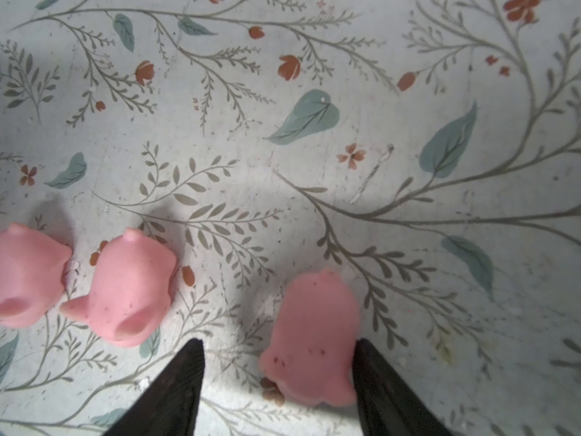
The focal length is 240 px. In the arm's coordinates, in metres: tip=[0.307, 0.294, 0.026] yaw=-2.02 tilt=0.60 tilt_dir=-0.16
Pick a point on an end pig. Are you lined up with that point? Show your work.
End pig: at (313, 331)
Spot straight below the gripper: (276, 352)
Offset right in the image: about 0.015 m
Offset up in the image: about 0.012 m
Image right, in the arm's axes = (cos(yaw), sin(yaw)) = (cos(-2.02), sin(-2.02)) = (-0.434, -0.901)
Image up, in the arm's axes = (-sin(yaw), cos(yaw)) = (0.901, -0.434)
Move = offset right * image right + offset up * image up = 0.015 * (-0.434, -0.901) + 0.012 * (0.901, -0.434) = (0.004, -0.019) m
New position = tip + move = (0.307, 0.294) + (0.004, -0.019) = (0.311, 0.275) m
Distance to move = sqrt(0.004^2 + (-0.019)^2) = 0.019 m
Lined up (within 0.02 m)? 0.019 < 0.02, so yes
